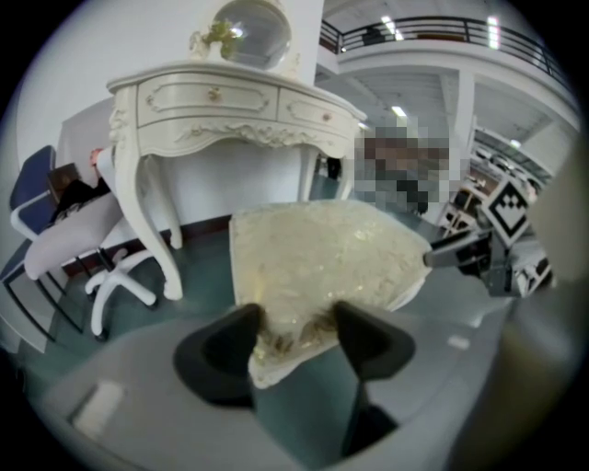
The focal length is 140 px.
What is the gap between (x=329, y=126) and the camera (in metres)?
0.459

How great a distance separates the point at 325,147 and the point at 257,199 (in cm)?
58.1

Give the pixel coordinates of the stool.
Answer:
(323,257)

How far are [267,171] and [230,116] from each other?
22.91 inches

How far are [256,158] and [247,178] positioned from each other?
0.133 metres

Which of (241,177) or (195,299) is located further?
(241,177)

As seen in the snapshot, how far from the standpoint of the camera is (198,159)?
0.587m

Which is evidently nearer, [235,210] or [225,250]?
[225,250]

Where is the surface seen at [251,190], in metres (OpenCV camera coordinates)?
(-0.296, -0.305, 0.867)

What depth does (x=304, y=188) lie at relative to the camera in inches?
39.83

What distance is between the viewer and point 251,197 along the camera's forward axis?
89.2 cm

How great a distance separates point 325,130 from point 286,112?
0.175 meters

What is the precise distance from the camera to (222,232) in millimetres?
866

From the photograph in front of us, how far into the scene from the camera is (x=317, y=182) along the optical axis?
269.6cm

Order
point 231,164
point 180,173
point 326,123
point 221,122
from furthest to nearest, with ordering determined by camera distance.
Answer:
point 231,164, point 180,173, point 326,123, point 221,122

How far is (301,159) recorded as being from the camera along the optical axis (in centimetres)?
93.9

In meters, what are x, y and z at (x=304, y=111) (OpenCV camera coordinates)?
(0.027, -0.439, 0.387)

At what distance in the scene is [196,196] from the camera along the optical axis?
0.681 metres
